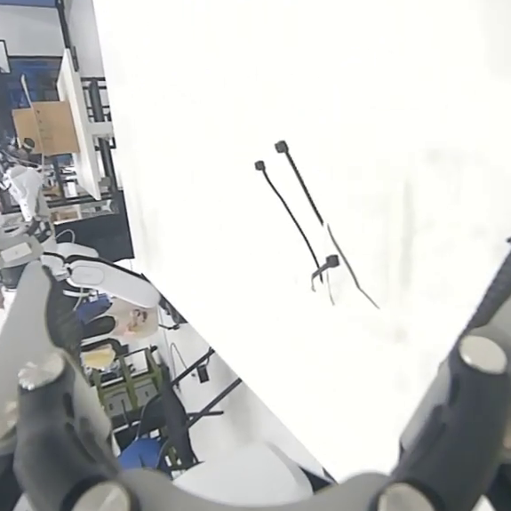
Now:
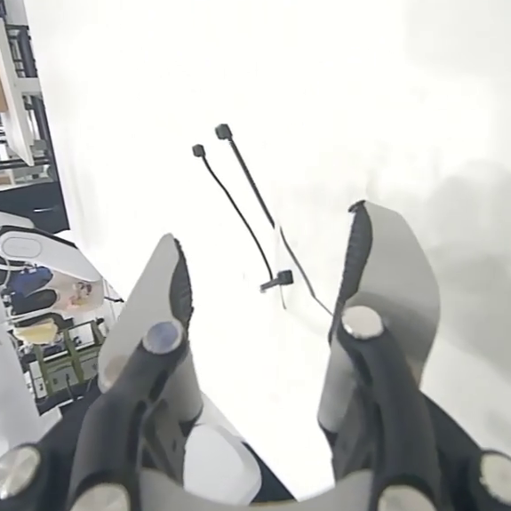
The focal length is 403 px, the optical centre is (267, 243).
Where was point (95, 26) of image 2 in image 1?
[165, 70]
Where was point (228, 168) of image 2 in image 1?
[285, 178]
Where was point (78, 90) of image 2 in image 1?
[147, 126]
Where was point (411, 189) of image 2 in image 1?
[441, 180]
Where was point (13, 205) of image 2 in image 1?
[81, 236]
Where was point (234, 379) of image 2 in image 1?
[287, 378]
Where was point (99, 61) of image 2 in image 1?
[168, 99]
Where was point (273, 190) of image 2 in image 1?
[322, 195]
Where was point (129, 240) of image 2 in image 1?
[189, 257]
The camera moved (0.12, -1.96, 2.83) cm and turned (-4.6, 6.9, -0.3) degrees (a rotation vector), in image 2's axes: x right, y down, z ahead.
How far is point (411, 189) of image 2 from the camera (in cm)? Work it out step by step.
In image 1: (441, 180)
Lens distortion: small
Without the rotation = (441, 180) rotated by (4.6, -6.9, 0.3) degrees = (389, 151)
Parallax in y = 151 - 189 = -38 px
Pixels from centre = 151 - 243 = -92 px
Depth = (focal length * move down - pixels from centre * move ahead) / parallax = (403 * (-1.96) - (-92) * 2.83) / (-38) = (-789.88 - (-260.36)) / (-38) = -529.52 / (-38) = 13.9 cm
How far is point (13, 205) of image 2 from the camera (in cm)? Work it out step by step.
In image 1: (81, 236)
Lens distortion: too large to triangulate
Depth: about 188.8 cm
